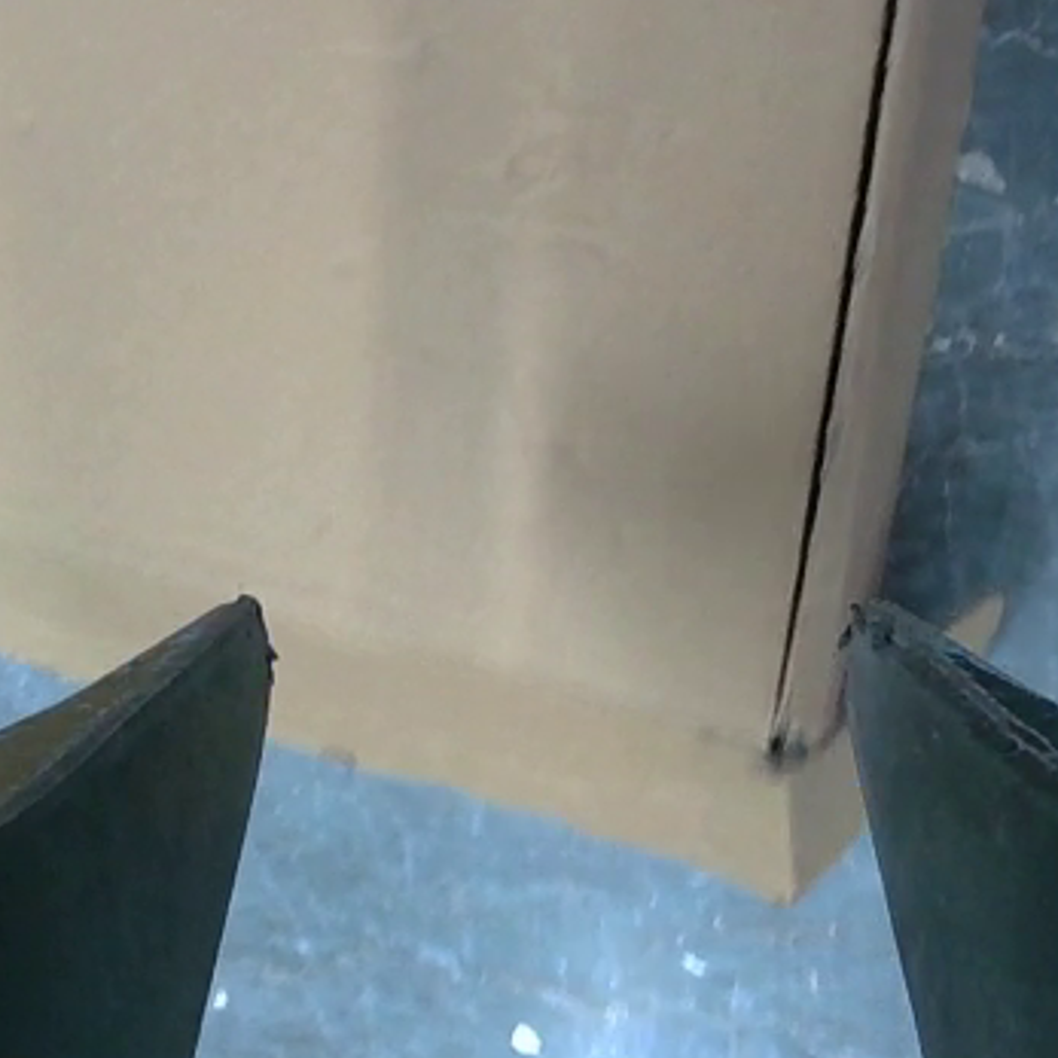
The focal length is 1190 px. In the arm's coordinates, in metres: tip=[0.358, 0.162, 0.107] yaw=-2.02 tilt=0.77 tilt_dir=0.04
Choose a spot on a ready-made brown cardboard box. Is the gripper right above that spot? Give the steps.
Ready-made brown cardboard box: at (367, 196)
Spot straight below the gripper: (645, 564)
Error right in the picture ≈ -0.046 m
Error up in the picture ≈ 0.053 m
Picture right, in the arm's axes = (cos(yaw), sin(yaw)) = (cos(-2.02), sin(-2.02)) = (-0.434, -0.901)
Picture up, in the arm's axes = (-sin(yaw), cos(yaw)) = (0.901, -0.434)
Move = error right × picture right + error up × picture up = -0.046 × (-0.434, -0.901) + 0.053 × (0.901, -0.434) = (0.068, 0.018) m
Goal = tip + move = (0.358, 0.162) + (0.068, 0.018) = (0.426, 0.180) m
Length of the move = √(0.068² + 0.018²) = 0.070 m
Lined up (within 0.02 m)? 0.070 ≥ 0.02, so no
